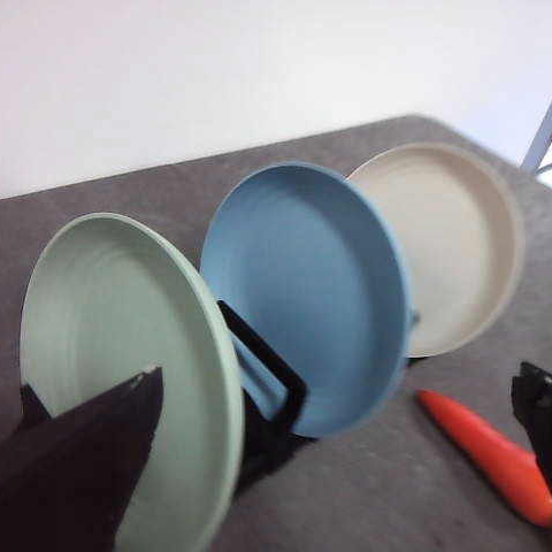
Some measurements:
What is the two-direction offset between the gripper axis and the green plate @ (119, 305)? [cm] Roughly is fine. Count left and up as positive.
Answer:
14, -6
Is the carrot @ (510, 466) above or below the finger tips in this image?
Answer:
Below.
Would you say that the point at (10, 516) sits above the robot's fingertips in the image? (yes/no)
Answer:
No.
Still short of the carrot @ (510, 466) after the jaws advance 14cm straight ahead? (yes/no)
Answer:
Yes.
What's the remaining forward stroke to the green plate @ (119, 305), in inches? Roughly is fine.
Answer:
7
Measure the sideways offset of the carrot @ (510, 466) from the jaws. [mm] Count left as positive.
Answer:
-136
